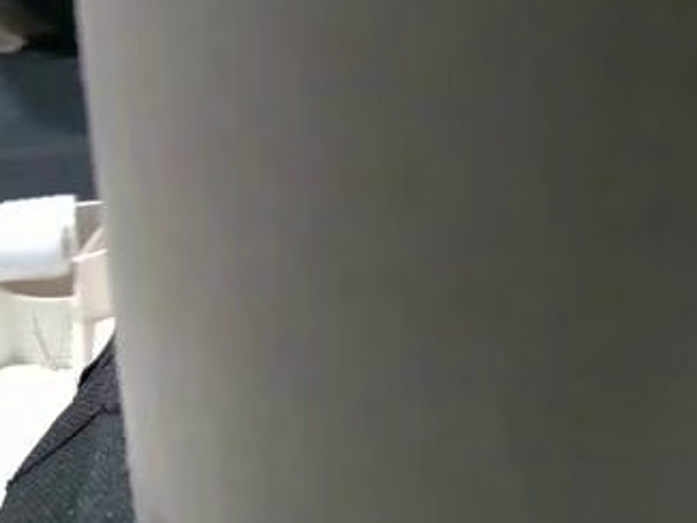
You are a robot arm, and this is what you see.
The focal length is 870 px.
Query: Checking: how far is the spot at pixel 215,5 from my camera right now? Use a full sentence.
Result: The spot at pixel 215,5 sits 4.4 cm from the camera.
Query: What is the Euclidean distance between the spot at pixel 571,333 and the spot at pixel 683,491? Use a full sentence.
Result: The Euclidean distance from the spot at pixel 571,333 to the spot at pixel 683,491 measures 1.4 cm.
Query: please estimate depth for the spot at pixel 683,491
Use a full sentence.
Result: The depth at the spot at pixel 683,491 is 5.4 cm.
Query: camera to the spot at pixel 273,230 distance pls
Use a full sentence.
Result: The spot at pixel 273,230 lies at roughly 4.8 cm from the camera.
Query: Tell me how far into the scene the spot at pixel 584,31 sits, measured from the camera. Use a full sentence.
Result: The spot at pixel 584,31 has a depth from the camera of 4.0 cm.
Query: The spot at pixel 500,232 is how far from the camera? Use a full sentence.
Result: The distance from the camera to the spot at pixel 500,232 is 4.5 cm.
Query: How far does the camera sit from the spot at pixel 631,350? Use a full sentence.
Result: The z-distance from the camera to the spot at pixel 631,350 is 4.8 cm.
